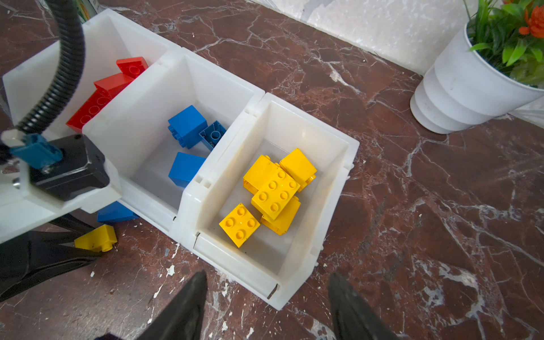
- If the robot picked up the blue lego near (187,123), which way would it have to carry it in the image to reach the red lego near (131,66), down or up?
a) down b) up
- b) up
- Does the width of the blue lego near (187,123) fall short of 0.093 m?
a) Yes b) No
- a) Yes
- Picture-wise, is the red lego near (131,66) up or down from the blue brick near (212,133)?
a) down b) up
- b) up
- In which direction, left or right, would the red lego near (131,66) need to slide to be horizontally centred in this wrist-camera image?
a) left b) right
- b) right
